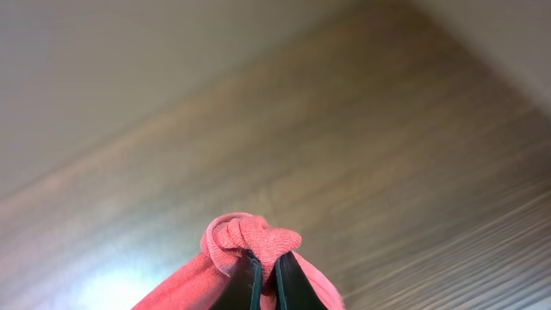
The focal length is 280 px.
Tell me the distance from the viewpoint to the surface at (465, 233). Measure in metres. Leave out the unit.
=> 0.413
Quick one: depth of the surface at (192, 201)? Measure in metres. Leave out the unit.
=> 0.535
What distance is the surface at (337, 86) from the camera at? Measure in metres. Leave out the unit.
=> 0.552
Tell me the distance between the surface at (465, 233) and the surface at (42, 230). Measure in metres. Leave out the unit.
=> 0.803
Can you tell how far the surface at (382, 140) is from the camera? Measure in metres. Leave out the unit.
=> 0.493
